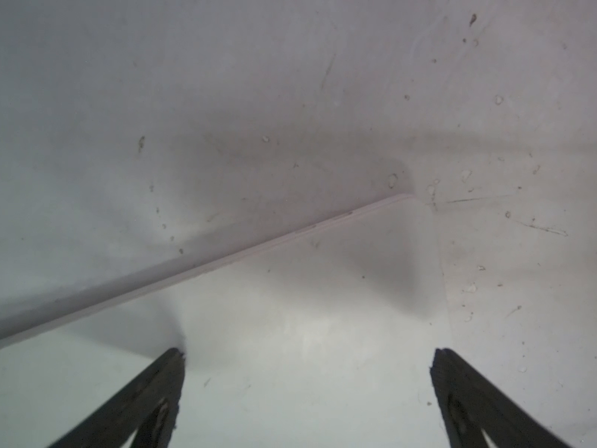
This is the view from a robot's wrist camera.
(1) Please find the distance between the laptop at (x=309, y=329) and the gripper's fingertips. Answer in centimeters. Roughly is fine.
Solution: Close to 2 centimeters.
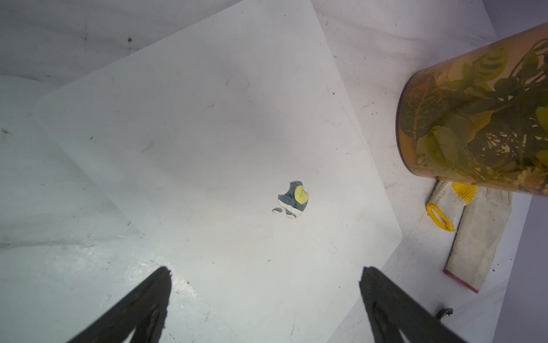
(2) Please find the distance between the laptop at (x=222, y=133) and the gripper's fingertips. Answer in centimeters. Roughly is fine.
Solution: Close to 10 centimeters.
